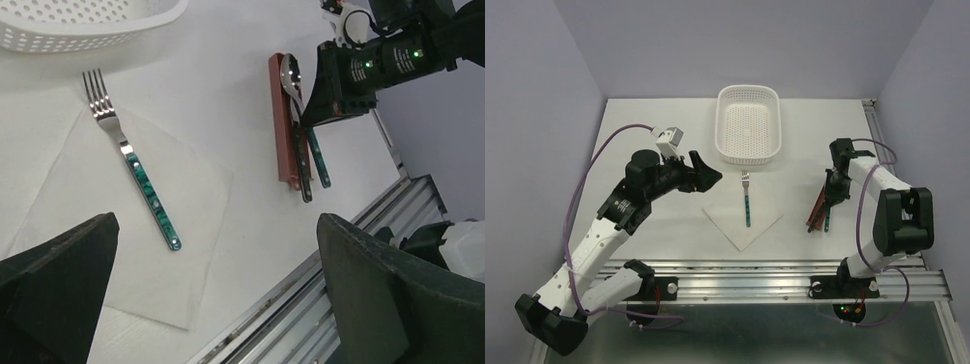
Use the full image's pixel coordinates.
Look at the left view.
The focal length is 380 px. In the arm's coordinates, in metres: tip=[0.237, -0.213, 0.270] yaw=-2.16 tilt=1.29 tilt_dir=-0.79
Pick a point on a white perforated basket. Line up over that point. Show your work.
White perforated basket: pixel (66, 33)
Spot straight below the gripper: (66, 273)
Offset right in the picture ≈ -0.046 m
Offset up in the picture ≈ 0.189 m
Picture right, in the arm's axes = (cos(yaw), sin(yaw)) = (cos(-2.16), sin(-2.16)) = (-0.556, -0.831)
Picture up, in the arm's axes = (-sin(yaw), cos(yaw)) = (0.831, -0.556)
Move = offset right · picture right + offset up · picture up = -0.046 · (-0.556, -0.831) + 0.189 · (0.831, -0.556) = (0.183, -0.067) m
Goal = tip + move = (0.237, -0.213) + (0.183, -0.067) = (0.420, -0.280) m
Distance to move = √(0.183² + (-0.067)²) = 0.195 m
Already lined up (within 0.02 m)? 0.195 ≥ 0.02, so no
